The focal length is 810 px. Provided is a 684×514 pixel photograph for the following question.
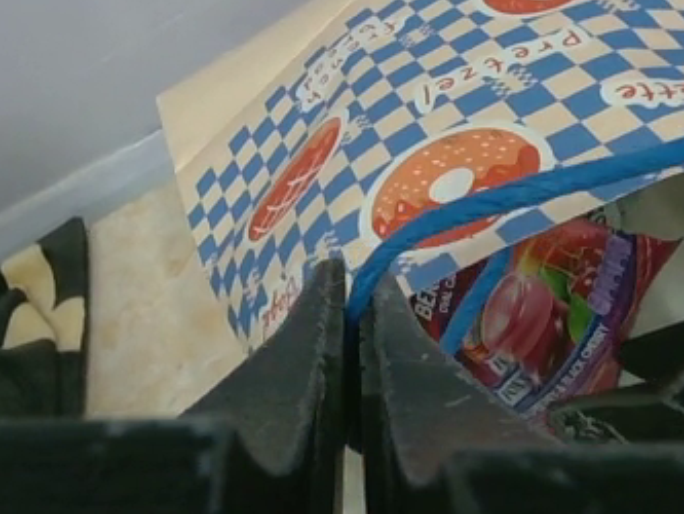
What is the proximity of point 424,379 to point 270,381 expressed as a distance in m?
0.018

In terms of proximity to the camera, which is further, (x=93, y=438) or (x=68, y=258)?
(x=68, y=258)

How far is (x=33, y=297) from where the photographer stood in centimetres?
54.6

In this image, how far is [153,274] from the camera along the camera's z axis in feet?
1.783

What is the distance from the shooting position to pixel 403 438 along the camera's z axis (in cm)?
7.5

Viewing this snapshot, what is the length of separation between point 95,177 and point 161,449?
1.886 ft

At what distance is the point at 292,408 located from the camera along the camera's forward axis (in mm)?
85

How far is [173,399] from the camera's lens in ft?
1.651

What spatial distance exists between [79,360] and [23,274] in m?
0.081

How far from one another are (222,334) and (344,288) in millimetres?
389

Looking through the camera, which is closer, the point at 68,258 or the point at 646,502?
the point at 646,502

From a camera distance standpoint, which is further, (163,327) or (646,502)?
(163,327)

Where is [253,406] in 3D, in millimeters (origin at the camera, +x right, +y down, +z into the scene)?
(-9, 15, 86)

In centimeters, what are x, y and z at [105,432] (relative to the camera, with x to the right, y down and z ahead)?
(-1.0, 0.7, 3.5)

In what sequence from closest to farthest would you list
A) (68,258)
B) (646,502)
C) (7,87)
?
(646,502) → (7,87) → (68,258)

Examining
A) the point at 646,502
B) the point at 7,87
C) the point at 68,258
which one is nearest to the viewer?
the point at 646,502

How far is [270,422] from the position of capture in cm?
8.1

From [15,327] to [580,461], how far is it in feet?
1.799

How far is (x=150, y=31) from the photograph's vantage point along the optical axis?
1.659ft

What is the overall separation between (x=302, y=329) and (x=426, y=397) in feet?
0.091

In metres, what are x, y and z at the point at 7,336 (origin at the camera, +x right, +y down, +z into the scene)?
(-0.218, 0.051, 0.530)

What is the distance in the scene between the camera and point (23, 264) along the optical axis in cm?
55.6

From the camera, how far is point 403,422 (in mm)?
80
